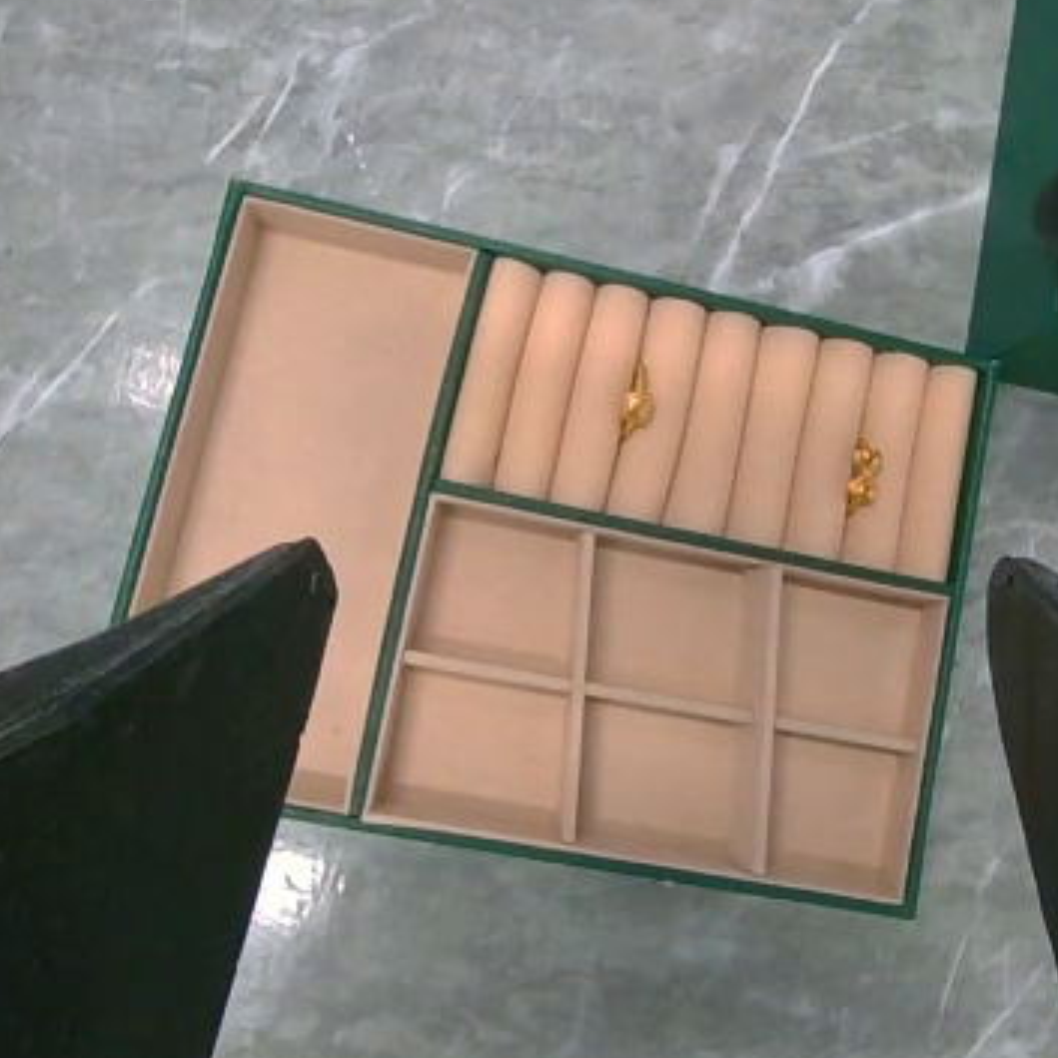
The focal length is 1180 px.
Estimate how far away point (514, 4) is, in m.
0.349
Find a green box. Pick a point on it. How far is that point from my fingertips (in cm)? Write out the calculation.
Where the fingertips would meet: at (653, 579), depth ≈ 14.9 cm
Green box: at (819, 729), depth ≈ 31.8 cm
Ahead = object depth - fingertip depth = 31.8 - 14.9 = 16.9 cm
Right of the fingertips ≈ 3.8 cm
Down from the fingertips ≈ 6.1 cm
Straight-line distance = sqrt(ahead^2 + right^2 + down^2) = sqrt(16.9^2 + 3.8^2 + 6.1^2) = 18.4 cm
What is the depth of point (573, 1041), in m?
0.311
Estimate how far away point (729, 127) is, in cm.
35.6
